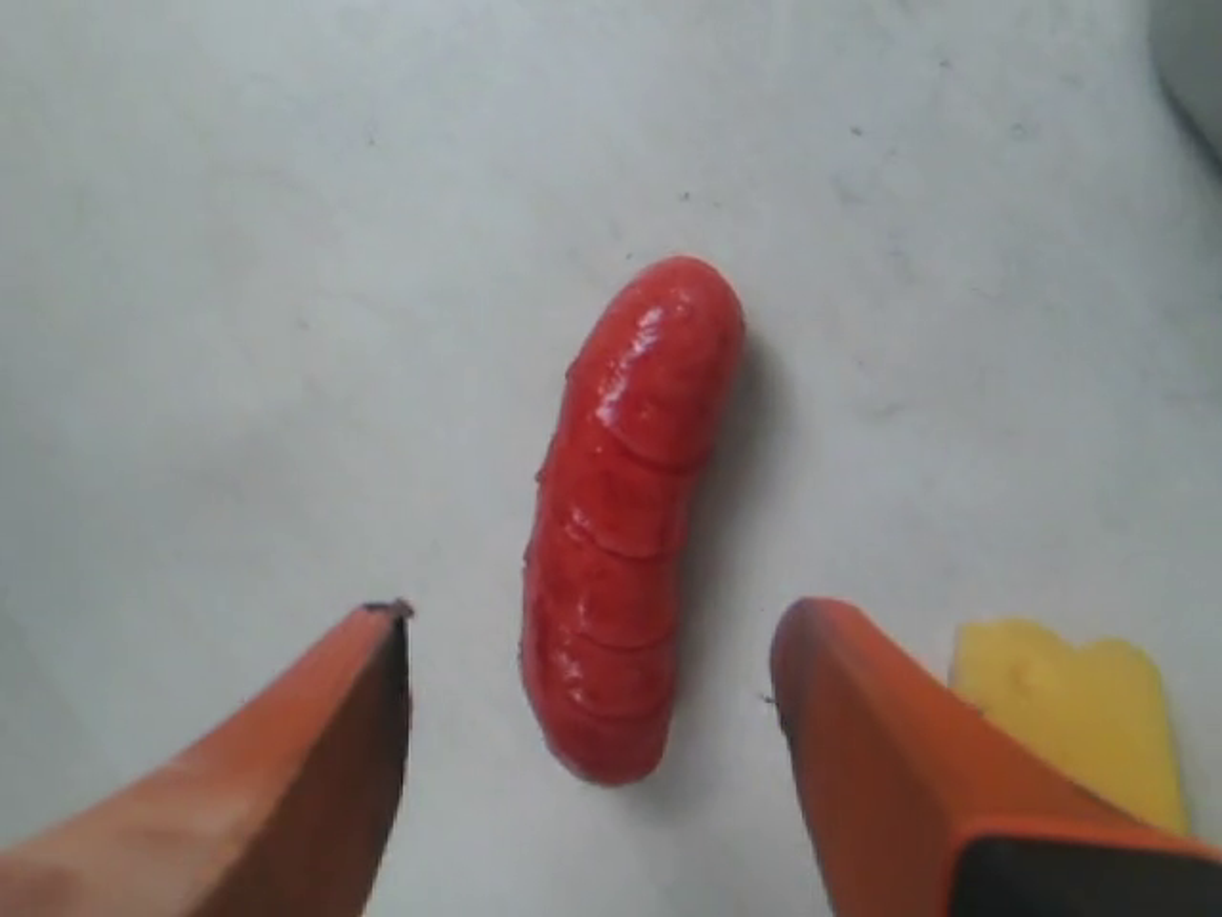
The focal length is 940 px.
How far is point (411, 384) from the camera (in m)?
0.18
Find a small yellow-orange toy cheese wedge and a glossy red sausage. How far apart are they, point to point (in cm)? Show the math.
Small yellow-orange toy cheese wedge: pixel (1083, 707), depth ≈ 15.7 cm
Glossy red sausage: pixel (652, 377), depth ≈ 14.9 cm
Difference across the image ≈ 9.0 cm
Depth difference = 15.7 - 14.9 = 0.8 cm
Distance = sqrt(difference across the image^2 + depth difference^2) = sqrt(9.0^2 + 0.8^2) = 9.0 cm
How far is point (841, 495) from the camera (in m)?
0.17
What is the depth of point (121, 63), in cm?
18.8
